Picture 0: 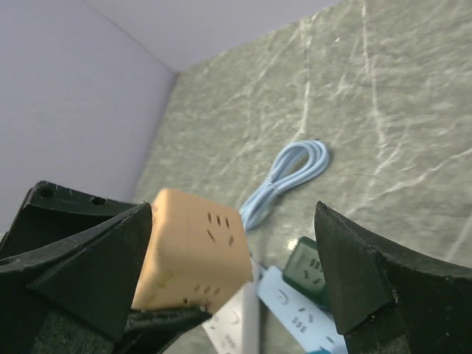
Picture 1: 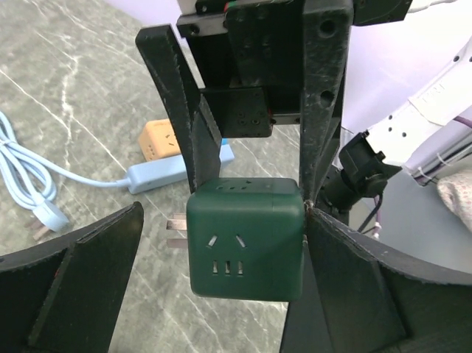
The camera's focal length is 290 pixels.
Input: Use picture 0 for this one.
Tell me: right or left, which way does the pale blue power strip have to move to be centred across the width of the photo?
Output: left
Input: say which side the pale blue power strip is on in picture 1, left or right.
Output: left
